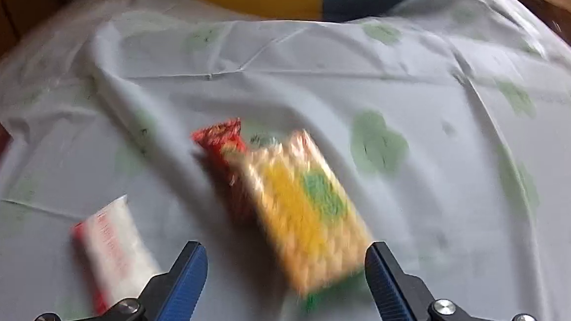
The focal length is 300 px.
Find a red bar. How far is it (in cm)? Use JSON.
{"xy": [223, 142], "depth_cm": 20.3}
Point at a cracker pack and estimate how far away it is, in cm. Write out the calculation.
Location: (302, 210)
Endpoints: (265, 230), (344, 191)
Span in pixels = √((344 - 265)² + (230 - 191)²) = 88 px
Actual span ≈ 4.7 cm
Depth = focal length · actual span / span in pixels = 300 · 4.7 / 88 = 16.0 cm
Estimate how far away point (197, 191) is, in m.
0.193
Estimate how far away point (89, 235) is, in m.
0.156
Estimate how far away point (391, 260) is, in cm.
9.9
